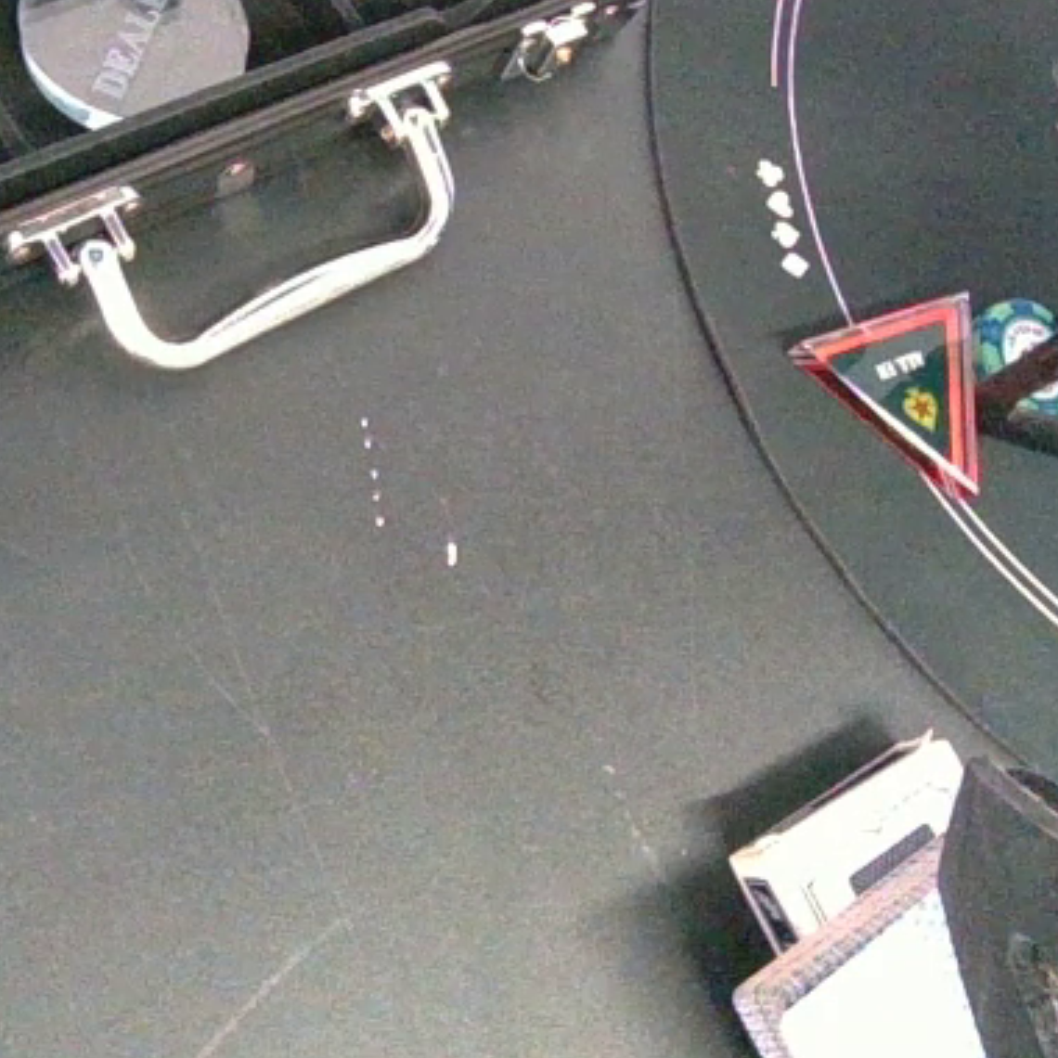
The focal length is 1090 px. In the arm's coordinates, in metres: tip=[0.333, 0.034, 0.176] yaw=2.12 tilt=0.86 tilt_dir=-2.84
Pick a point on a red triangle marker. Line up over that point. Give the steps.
Red triangle marker: at (897, 366)
Where the gripper would land: (247, 855)
Error right in the image ~ 0.187 m
Error up in the image ~ 0.145 m
Image right, in the arm's axes = (cos(yaw), sin(yaw)) = (cos(2.12), sin(2.12)) = (-0.522, 0.853)
Image up, in the arm's axes = (-sin(yaw), cos(yaw)) = (-0.853, -0.522)
Move = error right * image right + error up * image up = 0.187 * (-0.522, 0.853) + 0.145 * (-0.853, -0.522) = (-0.221, 0.084) m
Target = tip + move = (0.333, 0.034) + (-0.221, 0.084) = (0.112, 0.118) m
Length of the move = sqrt((-0.221)**2 + 0.084**2) = 0.236 m
Lined up before the move (within 0.02 m)? 0.236 >= 0.02, so no
